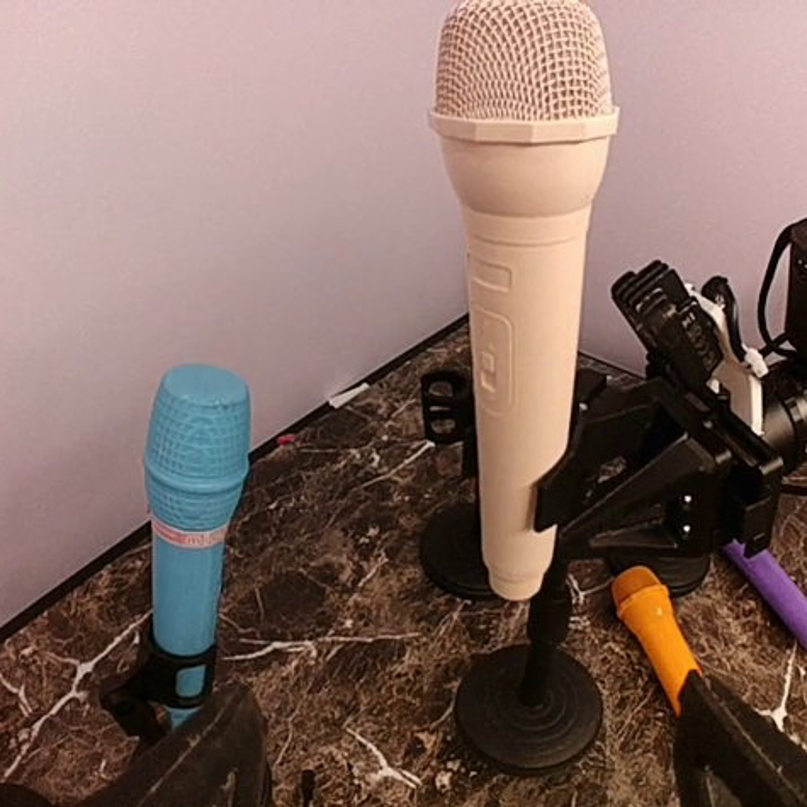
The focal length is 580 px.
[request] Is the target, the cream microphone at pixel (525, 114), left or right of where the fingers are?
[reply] right
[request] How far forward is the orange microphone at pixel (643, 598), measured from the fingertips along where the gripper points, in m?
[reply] 0.297m
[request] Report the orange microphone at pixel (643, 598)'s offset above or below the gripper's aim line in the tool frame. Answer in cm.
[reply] down 24.7cm
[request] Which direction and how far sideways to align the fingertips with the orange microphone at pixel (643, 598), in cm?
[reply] right 15.5cm
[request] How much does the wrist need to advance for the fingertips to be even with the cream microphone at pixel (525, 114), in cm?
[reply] 7.8cm
